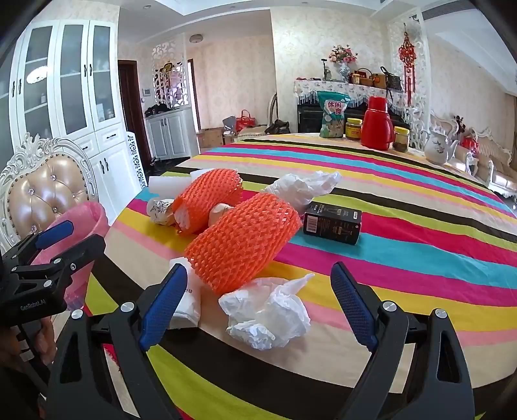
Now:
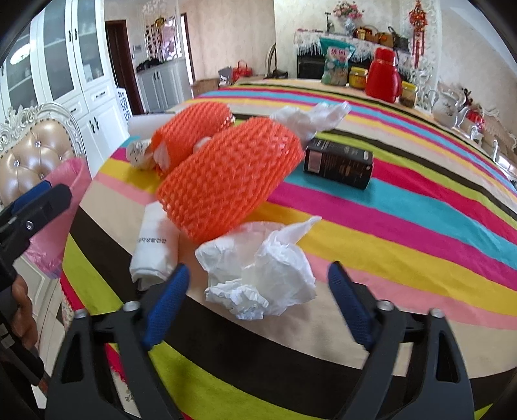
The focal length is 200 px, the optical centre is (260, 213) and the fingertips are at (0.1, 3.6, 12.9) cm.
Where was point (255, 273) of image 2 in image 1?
[265, 316]
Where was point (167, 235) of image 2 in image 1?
[192, 286]
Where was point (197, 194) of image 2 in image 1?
[220, 257]
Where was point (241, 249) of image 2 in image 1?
[254, 299]
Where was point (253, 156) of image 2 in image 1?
[262, 229]
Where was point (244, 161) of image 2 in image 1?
[255, 233]
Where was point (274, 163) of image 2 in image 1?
[278, 234]
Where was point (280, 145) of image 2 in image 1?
[282, 219]
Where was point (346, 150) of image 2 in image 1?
[339, 212]
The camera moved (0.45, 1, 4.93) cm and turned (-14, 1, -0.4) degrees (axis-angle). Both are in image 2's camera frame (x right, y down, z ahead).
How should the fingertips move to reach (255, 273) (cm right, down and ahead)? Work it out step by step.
In image 1: (265, 316)
Lens distortion: too large to triangulate
Depth: about 11.3 cm
Right of the camera = (x - centre x) * depth / focal length = (255 - 260) * 11.3 / 200 = -0.3 cm
Down from the camera = (y - centre y) * depth / focal length = (273 - 213) * 11.3 / 200 = 3.4 cm
Offset = (right, down, depth) - fingertips = (-0.3, 3.4, 11.3) - (0.1, 3.6, 12.9) = (-0.4, -0.2, -1.6) cm
Between the fingers? yes
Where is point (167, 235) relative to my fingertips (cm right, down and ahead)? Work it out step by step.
In image 1: (192, 286)
Lens distortion: small
Without the rotation = (192, 286) rotated by (14, -1, 0.4) degrees = (192, 234)
Disparity in x = 192 - 167 = 25 px
Pixels from centre = 192 - 260 = -68 px
Depth = (focal length * move right - pixels from centre * move ahead) / disparity = (200 * 0.45 - (-68) * 4.93) / 25 = (90 - (-335.24)) / 25 = 425.24 / 25 = 17.0 cm
Right of the camera: about -8.6 cm
Down from the camera: about 2.0 cm
Offset = (right, down, depth) - fingertips = (-8.6, 2.0, 17.0) - (0.1, 3.6, 12.9) = (-8.7, -1.6, 4.1) cm
Between the fingers? no
